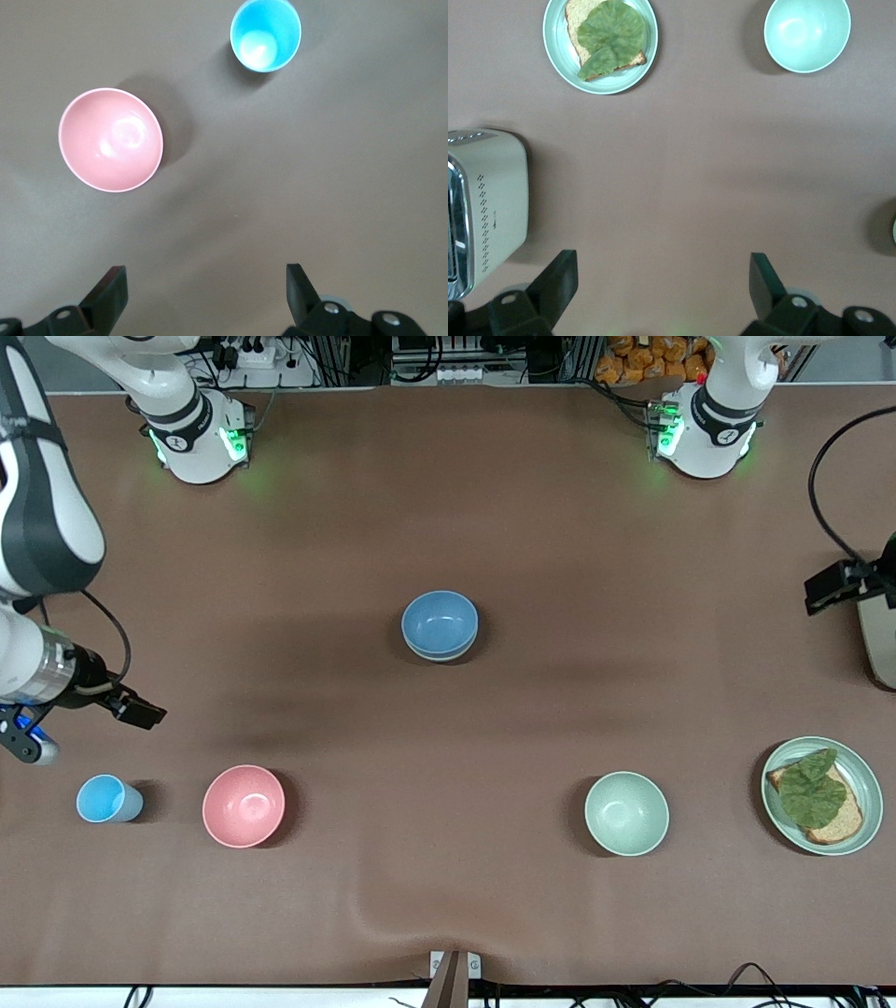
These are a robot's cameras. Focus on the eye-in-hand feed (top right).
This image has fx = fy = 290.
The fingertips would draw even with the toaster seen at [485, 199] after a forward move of 0.284 metres.
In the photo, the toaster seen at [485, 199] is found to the left of the gripper.
